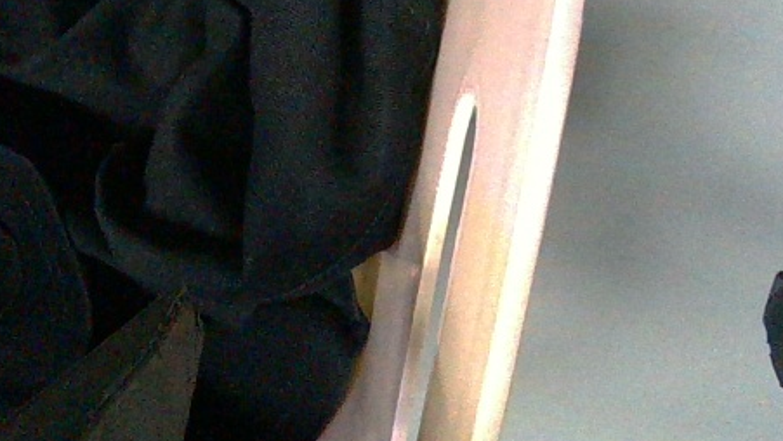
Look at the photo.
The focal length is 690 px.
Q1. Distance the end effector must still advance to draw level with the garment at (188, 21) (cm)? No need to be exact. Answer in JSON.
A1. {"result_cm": 12}

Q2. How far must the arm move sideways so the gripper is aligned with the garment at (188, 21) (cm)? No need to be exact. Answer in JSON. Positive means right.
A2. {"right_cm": -8}

